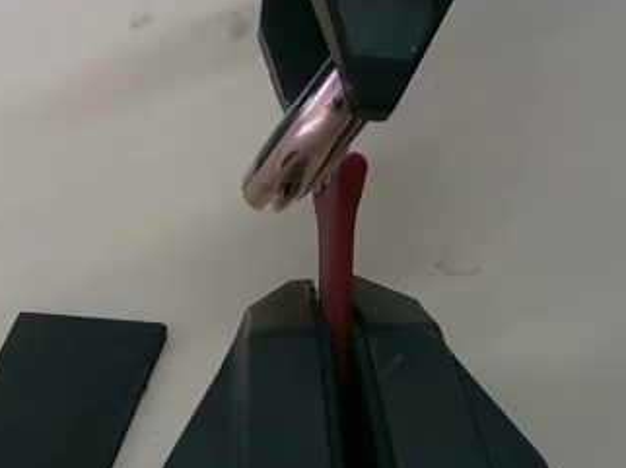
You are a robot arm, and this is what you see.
Prompt: Is it the case that pixel 80,362 lies farther from the camera than the red strap located at 335,239? Return a boolean.
Response: true

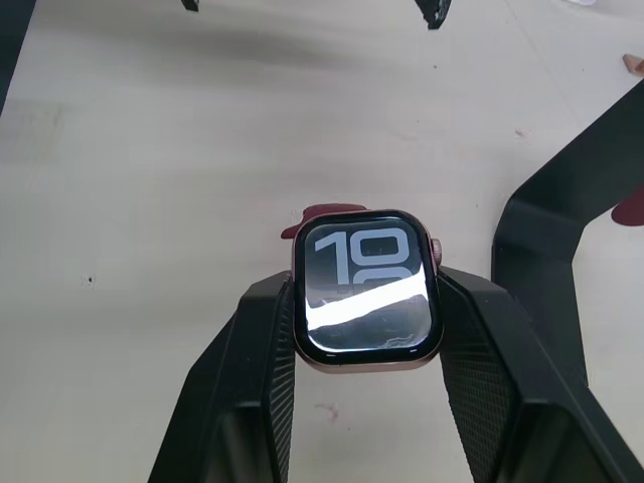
Prompt: Is it the case that the watch located at 367,293 lies farther from the camera than pixel 559,231? Return a boolean.
Response: false

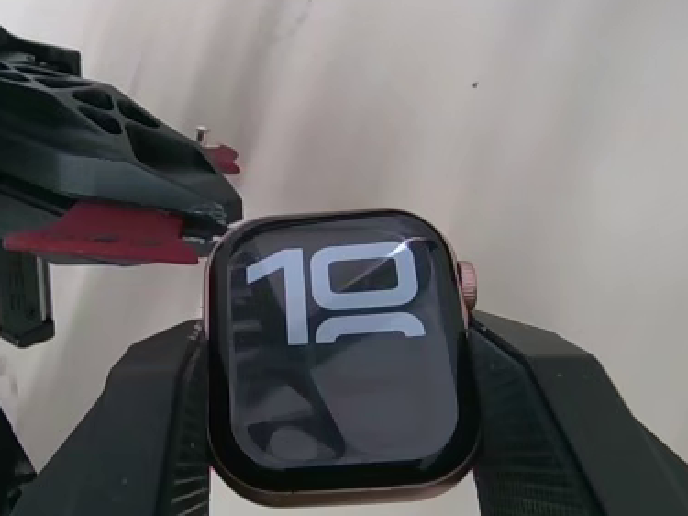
Prompt: Is it the case that pixel 380,166 lies farther from the camera than the watch located at 344,353? Return a boolean.
Response: true

